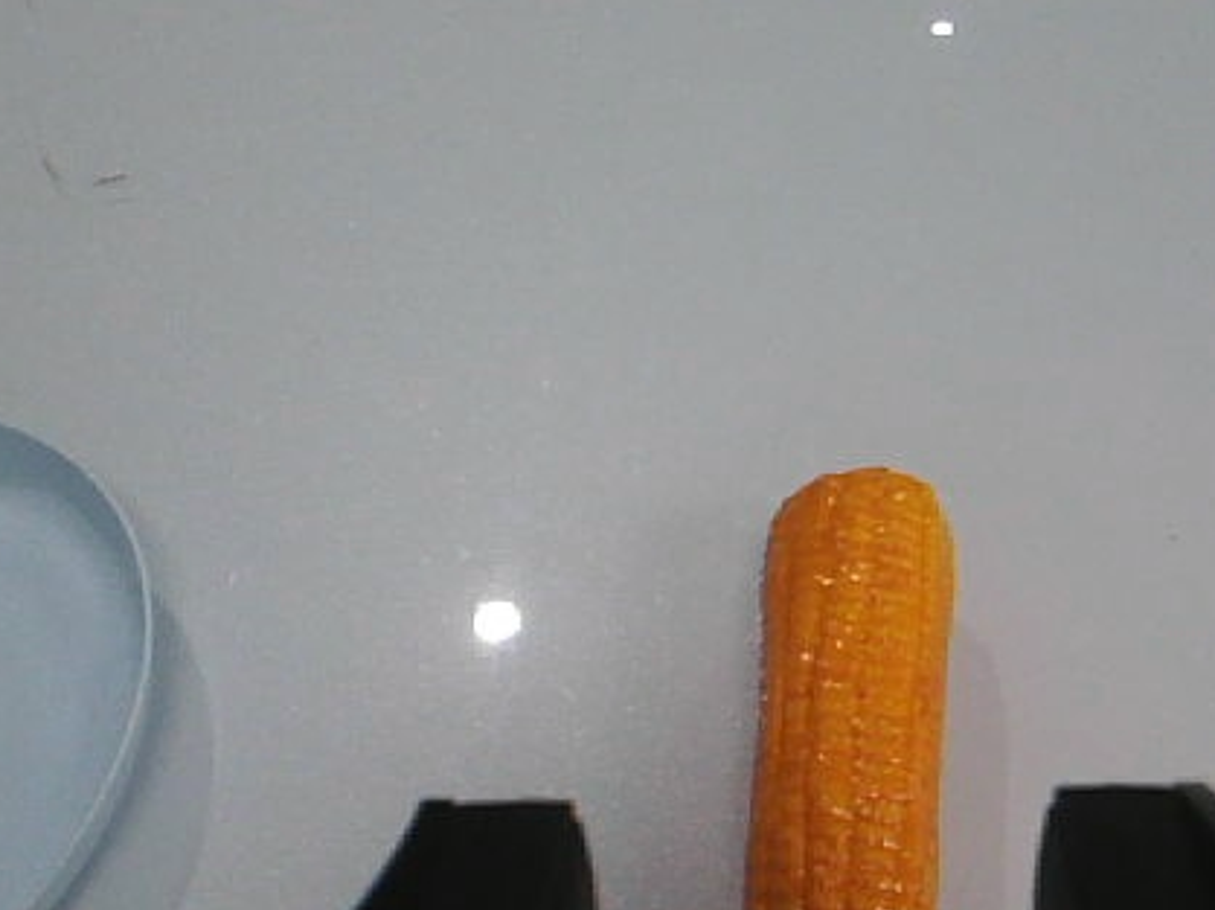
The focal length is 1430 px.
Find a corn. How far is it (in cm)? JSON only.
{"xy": [858, 559], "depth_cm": 31.0}
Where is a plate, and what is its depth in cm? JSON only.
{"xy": [7, 594], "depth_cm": 36.9}
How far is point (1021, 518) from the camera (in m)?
0.37
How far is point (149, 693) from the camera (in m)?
0.35
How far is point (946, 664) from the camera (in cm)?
31.2
